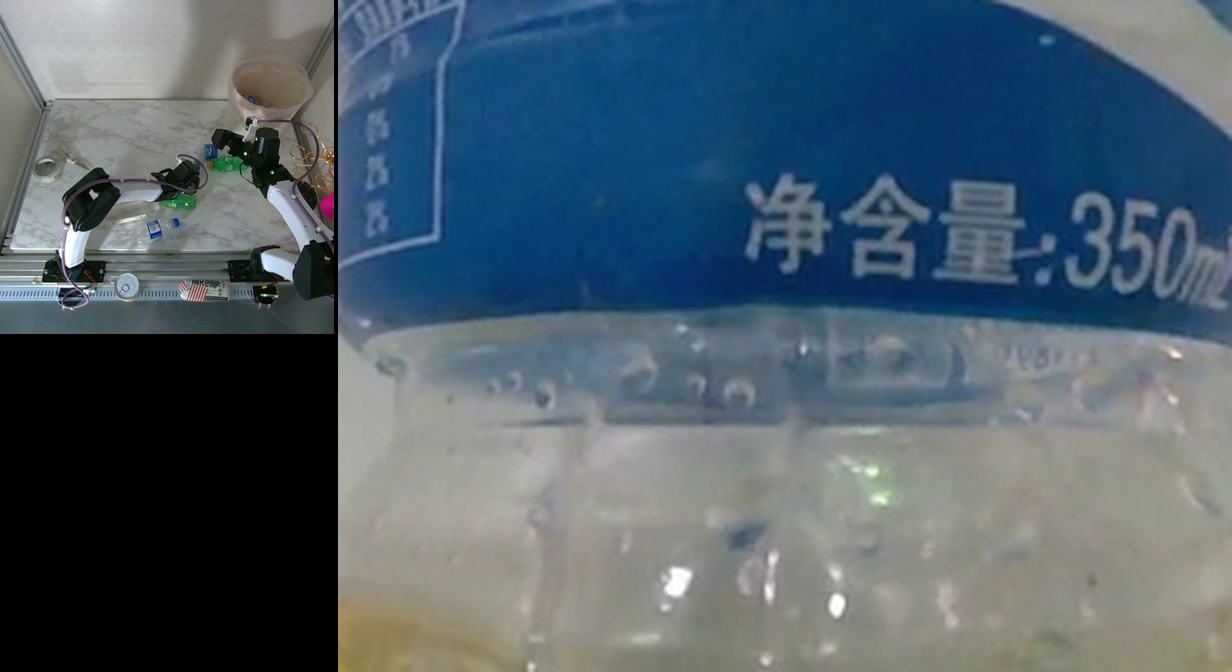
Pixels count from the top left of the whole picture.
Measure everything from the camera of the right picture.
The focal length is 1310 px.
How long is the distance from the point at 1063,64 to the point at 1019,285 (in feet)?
0.037

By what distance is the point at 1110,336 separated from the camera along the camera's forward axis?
67 mm

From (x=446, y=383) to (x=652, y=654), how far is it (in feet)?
0.064

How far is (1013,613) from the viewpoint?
0.065 metres

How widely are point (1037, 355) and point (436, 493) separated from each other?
0.033 m

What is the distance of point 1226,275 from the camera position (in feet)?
0.234

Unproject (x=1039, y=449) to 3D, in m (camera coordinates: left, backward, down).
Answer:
(-0.013, -0.067, 0.006)

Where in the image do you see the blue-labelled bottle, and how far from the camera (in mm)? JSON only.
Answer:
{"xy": [799, 102], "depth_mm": 62}

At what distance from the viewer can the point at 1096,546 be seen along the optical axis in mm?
67

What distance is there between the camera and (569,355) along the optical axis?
67 millimetres

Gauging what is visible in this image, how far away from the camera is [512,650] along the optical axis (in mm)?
67

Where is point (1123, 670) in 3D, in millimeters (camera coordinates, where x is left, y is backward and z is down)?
(-17, -66, 17)

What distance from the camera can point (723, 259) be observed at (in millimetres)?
62

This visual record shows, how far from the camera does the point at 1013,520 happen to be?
0.066 meters
